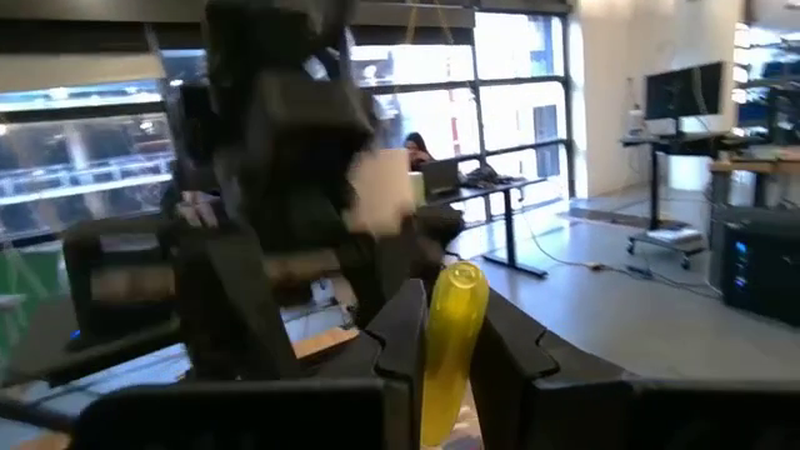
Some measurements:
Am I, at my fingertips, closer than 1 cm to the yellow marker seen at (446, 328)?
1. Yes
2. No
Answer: 2
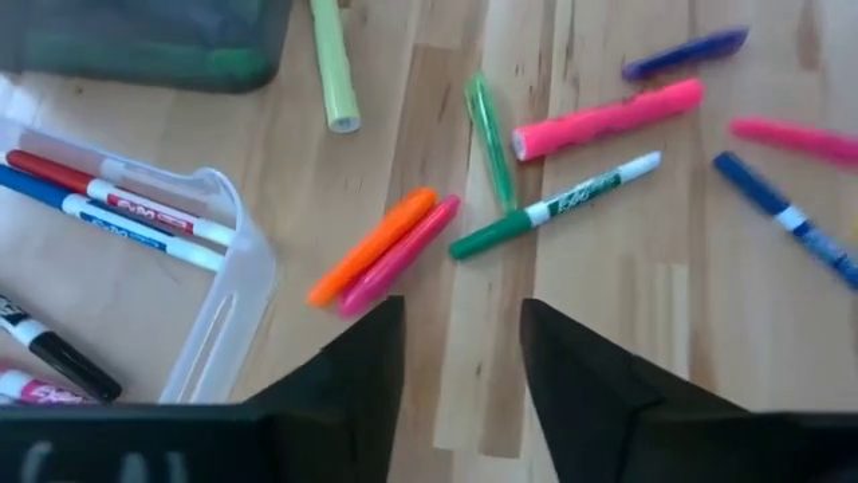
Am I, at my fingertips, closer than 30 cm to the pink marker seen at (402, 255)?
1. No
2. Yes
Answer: 2
